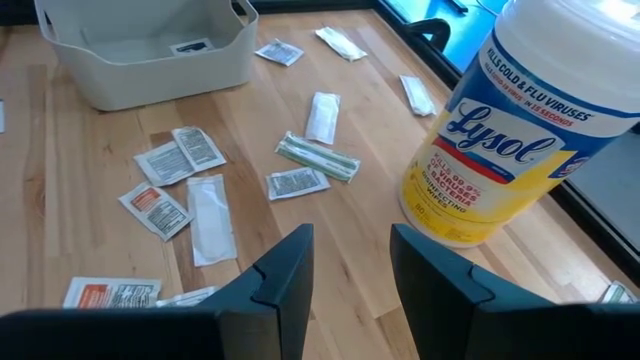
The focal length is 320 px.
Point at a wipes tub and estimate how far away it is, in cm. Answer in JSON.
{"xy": [520, 124], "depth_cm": 19.8}
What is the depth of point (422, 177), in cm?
28.9
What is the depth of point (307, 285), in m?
0.089
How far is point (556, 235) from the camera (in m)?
0.351
